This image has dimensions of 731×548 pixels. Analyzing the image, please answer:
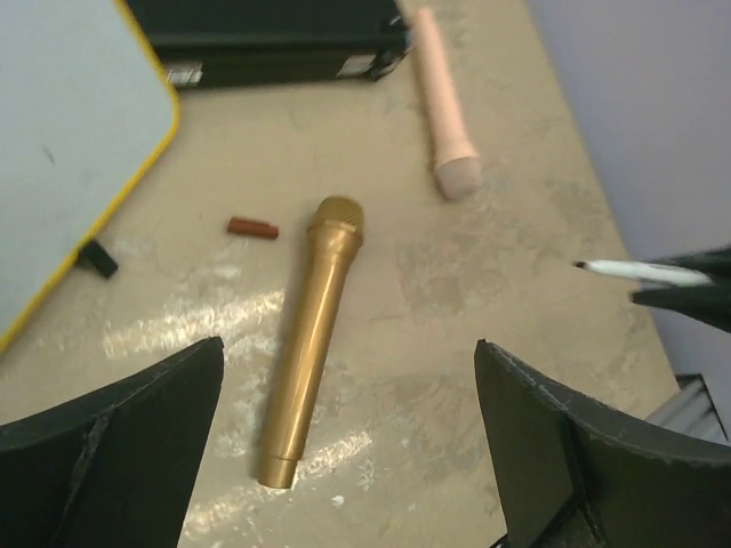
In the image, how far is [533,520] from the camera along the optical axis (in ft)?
0.317

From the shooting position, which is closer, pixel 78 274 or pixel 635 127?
pixel 78 274

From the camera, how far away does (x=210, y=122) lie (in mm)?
383

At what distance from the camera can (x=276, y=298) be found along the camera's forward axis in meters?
0.373

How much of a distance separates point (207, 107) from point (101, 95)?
4.44 inches

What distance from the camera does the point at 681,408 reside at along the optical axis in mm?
602

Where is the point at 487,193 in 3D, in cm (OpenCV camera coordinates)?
(13.6, -10.0, 52.9)

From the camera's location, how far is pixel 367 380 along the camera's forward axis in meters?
0.394

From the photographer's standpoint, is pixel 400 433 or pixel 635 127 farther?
pixel 635 127

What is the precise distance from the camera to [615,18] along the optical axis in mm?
618

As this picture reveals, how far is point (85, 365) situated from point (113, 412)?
0.259 meters

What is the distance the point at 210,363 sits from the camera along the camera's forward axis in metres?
0.134

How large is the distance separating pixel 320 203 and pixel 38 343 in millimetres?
225

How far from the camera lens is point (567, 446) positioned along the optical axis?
0.082 m

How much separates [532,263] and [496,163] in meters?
0.131

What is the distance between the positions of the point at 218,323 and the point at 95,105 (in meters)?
0.169

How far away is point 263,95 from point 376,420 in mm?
316

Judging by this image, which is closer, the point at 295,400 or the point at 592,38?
the point at 295,400

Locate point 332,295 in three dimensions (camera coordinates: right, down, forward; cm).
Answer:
(-3.2, 1.4, 36.1)

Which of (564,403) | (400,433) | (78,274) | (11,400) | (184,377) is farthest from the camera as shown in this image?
(400,433)

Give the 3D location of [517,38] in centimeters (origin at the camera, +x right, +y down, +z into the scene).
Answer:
(21.3, -35.1, 64.7)

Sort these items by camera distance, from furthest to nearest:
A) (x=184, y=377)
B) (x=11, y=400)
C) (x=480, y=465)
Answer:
(x=480, y=465), (x=11, y=400), (x=184, y=377)

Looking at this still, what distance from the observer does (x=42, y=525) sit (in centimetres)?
6.7
